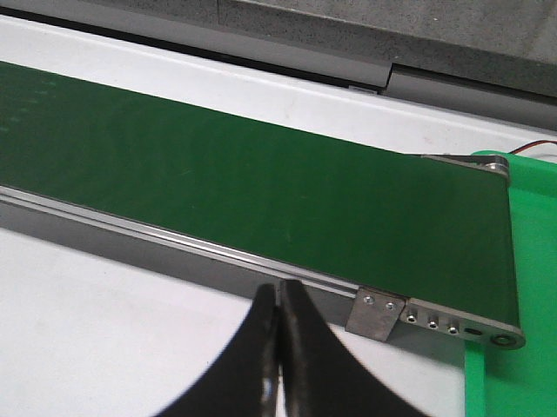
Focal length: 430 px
### What distance separates the point at (x=245, y=202) from the camera?
1. 34 centimetres
2. 8 centimetres
3. 17 centimetres
1

### Say the depth of the point at (x=480, y=153).
1. 30 centimetres
2. 46 centimetres
2

### I want to know how far the point at (x=454, y=183) is from the camera.
1. 37 centimetres
2. 66 centimetres
3. 12 centimetres
4. 21 centimetres
1

### whats closer to the camera the point at (x=256, y=28) or the point at (x=531, y=322)
1. the point at (x=256, y=28)
2. the point at (x=531, y=322)
2

### What depth would a depth sensor at the camera report for the point at (x=318, y=30)?
1. 50 centimetres
2. 87 centimetres
1

### depth from camera for the point at (x=403, y=29)
1. 48 centimetres
2. 68 centimetres
1

### how far is the point at (x=531, y=322) from the point at (x=245, y=202) in real life
1. 26 centimetres
2. 168 centimetres
3. 48 centimetres
4. 90 centimetres
1

